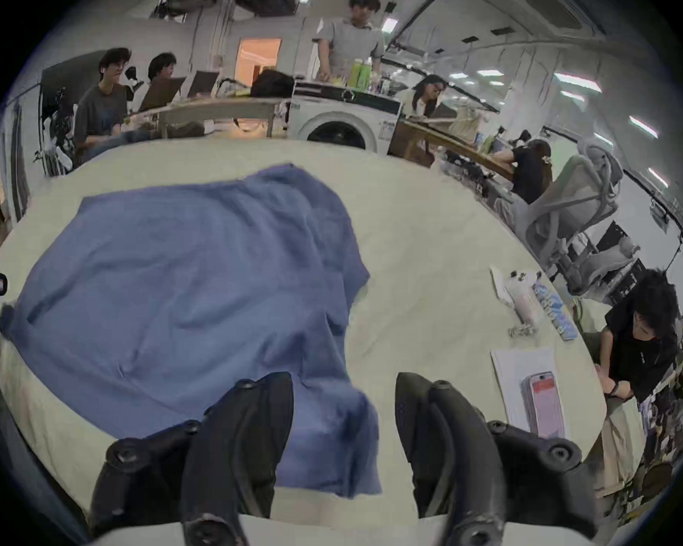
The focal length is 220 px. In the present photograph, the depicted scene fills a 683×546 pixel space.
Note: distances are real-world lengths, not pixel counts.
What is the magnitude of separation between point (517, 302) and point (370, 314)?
278 millimetres

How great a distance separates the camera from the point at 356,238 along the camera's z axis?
1.069 feet

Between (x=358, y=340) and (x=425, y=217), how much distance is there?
1.129 feet

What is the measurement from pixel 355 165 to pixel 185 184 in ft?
1.573

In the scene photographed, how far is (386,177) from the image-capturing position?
0.593 m

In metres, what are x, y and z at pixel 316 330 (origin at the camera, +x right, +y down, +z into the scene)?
(-0.022, 0.051, 0.189)

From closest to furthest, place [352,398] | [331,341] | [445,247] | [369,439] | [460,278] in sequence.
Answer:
[369,439]
[352,398]
[331,341]
[460,278]
[445,247]

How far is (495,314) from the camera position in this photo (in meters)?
0.272

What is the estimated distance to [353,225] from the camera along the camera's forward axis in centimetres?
34.9

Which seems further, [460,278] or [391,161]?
[391,161]

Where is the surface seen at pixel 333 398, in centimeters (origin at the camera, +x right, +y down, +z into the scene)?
(-0.7, 10.2, 15.7)

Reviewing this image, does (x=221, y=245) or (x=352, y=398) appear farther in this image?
(x=221, y=245)

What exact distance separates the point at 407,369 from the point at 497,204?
3.589ft

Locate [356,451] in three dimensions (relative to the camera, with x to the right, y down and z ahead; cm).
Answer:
(1.1, 13.8, 13.0)

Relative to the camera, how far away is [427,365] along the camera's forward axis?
199 millimetres

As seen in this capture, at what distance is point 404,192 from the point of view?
524 millimetres

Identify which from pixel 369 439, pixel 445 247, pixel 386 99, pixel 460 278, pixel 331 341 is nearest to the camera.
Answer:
pixel 369 439

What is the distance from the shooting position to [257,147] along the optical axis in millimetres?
621

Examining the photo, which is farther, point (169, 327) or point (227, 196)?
point (227, 196)

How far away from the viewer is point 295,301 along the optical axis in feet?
0.706

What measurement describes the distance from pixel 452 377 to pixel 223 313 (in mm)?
243

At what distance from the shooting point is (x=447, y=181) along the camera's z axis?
0.795m

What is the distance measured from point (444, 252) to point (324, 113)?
1.057m
